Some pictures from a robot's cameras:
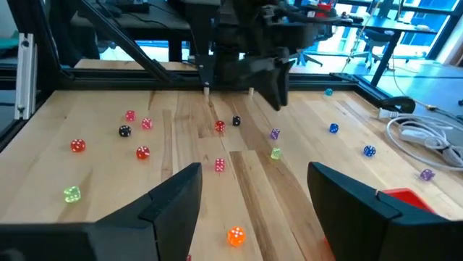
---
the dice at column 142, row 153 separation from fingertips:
10.6in
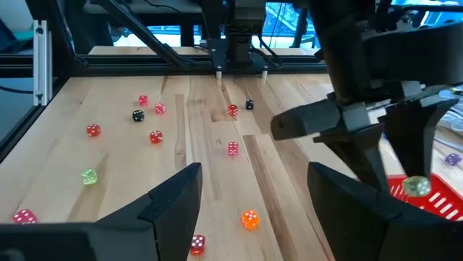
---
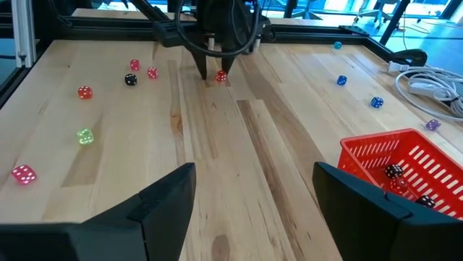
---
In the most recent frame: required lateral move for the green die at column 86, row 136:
left
